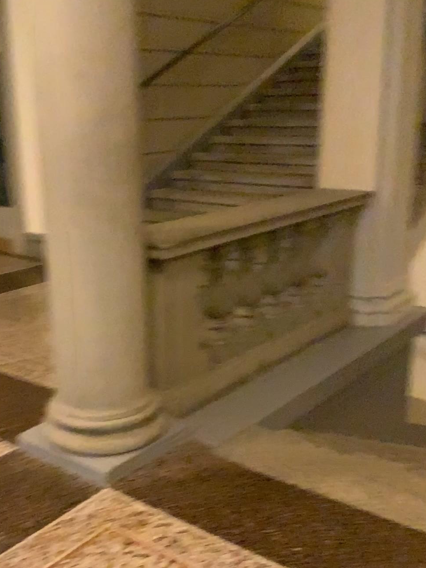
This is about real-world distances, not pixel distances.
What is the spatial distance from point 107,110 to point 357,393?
2.56 metres

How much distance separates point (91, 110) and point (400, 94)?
8.29ft

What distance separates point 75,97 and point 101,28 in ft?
0.83

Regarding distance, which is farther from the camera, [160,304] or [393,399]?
[393,399]

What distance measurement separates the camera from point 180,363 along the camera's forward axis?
322 cm

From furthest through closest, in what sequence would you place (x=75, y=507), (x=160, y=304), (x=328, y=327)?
(x=328, y=327) > (x=160, y=304) > (x=75, y=507)

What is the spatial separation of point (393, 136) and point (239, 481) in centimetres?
264

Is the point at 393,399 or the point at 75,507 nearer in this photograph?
the point at 75,507

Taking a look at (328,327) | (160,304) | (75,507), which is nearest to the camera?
(75,507)

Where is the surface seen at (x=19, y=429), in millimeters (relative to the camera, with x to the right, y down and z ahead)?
(-893, 670, 3169)

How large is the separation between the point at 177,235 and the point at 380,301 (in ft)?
7.15

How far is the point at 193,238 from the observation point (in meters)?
3.14

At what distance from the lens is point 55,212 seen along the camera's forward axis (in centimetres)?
266

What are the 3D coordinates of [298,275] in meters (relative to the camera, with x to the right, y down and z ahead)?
(0.49, -0.05, 4.04)

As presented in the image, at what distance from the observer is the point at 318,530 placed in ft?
7.92

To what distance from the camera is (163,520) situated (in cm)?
247

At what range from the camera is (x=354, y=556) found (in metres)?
2.27

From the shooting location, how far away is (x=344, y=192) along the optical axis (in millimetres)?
4384

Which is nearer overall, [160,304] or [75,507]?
[75,507]

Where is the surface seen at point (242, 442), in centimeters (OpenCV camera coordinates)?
(13, 69, 304)

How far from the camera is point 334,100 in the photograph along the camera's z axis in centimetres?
458

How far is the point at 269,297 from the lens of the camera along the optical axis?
3.87 m

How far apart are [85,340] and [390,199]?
2.62 m
